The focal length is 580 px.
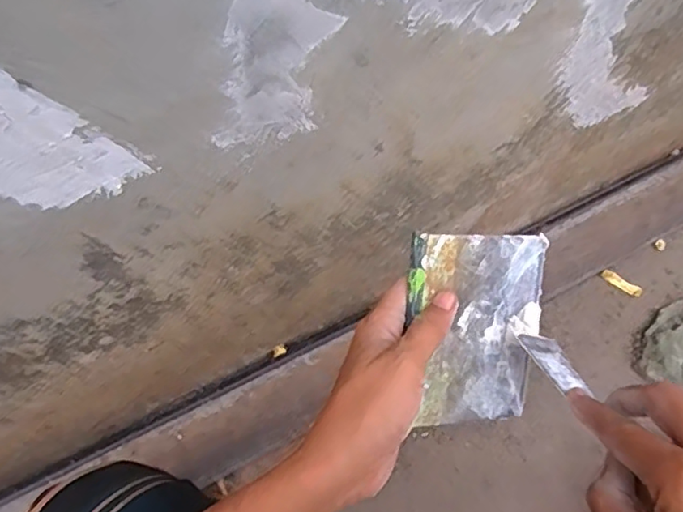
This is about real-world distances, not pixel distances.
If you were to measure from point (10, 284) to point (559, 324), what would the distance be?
2.004 feet

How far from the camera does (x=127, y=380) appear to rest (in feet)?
1.598

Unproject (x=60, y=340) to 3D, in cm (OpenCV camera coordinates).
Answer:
(-17.8, 5.4, 36.8)

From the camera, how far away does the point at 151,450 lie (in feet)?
1.890

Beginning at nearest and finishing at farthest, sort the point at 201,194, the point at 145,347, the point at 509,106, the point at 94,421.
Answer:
the point at 201,194 → the point at 509,106 → the point at 145,347 → the point at 94,421

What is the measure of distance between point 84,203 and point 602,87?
384 mm

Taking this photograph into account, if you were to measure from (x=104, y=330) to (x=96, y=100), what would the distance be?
0.209 metres

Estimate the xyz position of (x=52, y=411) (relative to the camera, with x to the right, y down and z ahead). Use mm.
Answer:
(-229, 123, 461)

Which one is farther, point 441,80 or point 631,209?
point 631,209

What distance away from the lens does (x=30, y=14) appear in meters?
0.179

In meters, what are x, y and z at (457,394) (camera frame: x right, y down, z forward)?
(0.071, 0.085, 0.360)

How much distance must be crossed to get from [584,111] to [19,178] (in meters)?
0.417

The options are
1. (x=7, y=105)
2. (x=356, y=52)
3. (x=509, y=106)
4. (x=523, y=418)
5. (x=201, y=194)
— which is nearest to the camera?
(x=7, y=105)

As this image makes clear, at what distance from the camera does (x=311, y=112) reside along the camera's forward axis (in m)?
0.295

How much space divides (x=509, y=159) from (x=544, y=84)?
0.095m

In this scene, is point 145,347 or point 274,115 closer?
point 274,115

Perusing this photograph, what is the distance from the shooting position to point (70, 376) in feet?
1.380

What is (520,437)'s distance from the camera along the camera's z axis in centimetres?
66.6

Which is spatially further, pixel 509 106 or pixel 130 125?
pixel 509 106

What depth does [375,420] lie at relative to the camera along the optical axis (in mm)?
284

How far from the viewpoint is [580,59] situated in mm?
392

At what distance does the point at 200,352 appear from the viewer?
0.519 m

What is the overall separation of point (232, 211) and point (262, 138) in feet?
0.204
